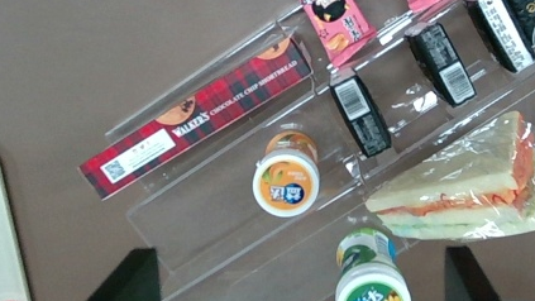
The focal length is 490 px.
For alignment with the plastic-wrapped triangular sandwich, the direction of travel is right.
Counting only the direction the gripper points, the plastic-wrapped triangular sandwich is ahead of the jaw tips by seventeen centimetres.
